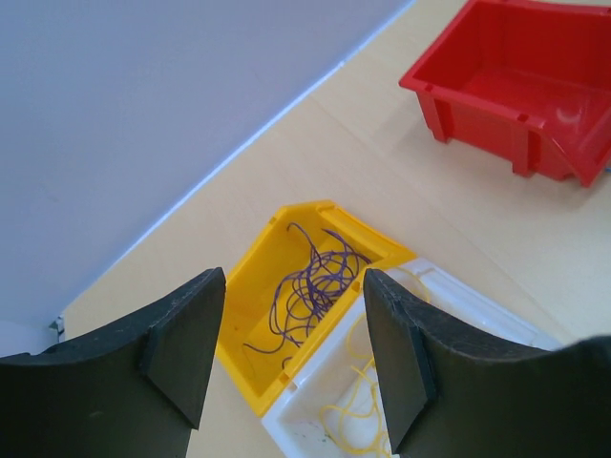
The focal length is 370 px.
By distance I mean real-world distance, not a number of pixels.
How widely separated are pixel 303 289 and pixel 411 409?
29.9cm

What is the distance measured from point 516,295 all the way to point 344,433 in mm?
184

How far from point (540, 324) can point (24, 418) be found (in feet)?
1.070

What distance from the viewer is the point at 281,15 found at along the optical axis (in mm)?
458

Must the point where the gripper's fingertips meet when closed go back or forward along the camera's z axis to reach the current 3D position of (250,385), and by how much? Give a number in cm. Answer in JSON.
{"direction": "forward", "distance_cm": 14.1}

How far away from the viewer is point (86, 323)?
1.769 feet

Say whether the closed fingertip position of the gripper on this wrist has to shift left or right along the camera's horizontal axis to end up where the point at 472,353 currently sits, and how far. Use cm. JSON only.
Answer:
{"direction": "right", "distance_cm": 3.5}

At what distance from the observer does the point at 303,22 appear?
47.5cm

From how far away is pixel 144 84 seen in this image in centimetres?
43.7

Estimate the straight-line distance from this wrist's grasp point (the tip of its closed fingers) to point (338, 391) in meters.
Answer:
0.204

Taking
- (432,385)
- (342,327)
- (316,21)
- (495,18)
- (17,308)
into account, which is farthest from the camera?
(17,308)

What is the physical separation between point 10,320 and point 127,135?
359 mm

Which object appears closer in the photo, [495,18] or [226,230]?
[495,18]

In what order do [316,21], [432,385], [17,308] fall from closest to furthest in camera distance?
[432,385], [316,21], [17,308]

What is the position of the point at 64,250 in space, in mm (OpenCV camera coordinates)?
(-352, 23, 534)

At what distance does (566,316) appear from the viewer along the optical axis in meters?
0.282

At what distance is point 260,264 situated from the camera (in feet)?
1.185

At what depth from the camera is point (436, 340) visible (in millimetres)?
77

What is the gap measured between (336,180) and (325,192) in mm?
19

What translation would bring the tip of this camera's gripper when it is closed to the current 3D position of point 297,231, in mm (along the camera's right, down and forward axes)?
(-5, -19, 222)

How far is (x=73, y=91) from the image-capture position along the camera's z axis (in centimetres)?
40.8

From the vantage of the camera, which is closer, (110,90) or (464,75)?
(464,75)

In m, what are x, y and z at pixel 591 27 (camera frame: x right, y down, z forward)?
(0.231, -0.169, 0.302)

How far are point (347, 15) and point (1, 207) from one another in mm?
503

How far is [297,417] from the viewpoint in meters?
0.288

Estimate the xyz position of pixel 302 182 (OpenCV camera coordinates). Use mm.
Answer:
(-7, -64, 464)
